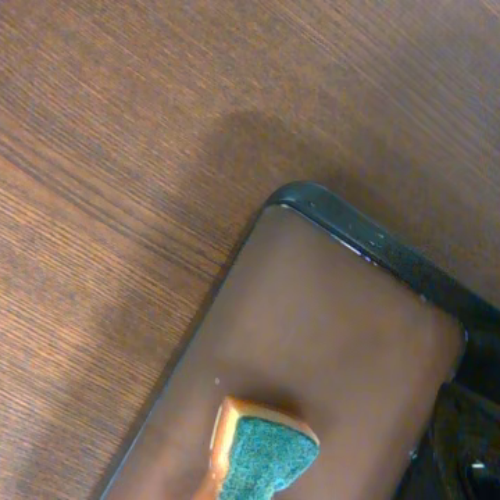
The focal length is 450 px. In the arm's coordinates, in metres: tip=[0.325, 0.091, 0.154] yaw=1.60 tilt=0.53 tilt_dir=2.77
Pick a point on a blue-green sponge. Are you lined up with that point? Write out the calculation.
Blue-green sponge: pixel (272, 450)
Where the gripper would land: (145, 318)
Error right in the image ≈ 0.066 m
Error up in the image ≈ -0.068 m
Image right, in the arm's axes = (cos(yaw), sin(yaw)) = (cos(1.60), sin(1.60)) = (-0.029, 1.000)
Image up, in the arm's axes = (-sin(yaw), cos(yaw)) = (-1.000, -0.029)
Move = error right · image right + error up · image up = 0.066 · (-0.029, 1.000) + (-0.068) · (-1.000, -0.029) = (0.066, 0.068) m
Target = tip + move = (0.325, 0.091) + (0.066, 0.068) = (0.391, 0.159) m
Distance to move = √(0.066² + 0.068²) = 0.095 m
Lined up (within 0.02 m)? 0.095 ≥ 0.02, so no
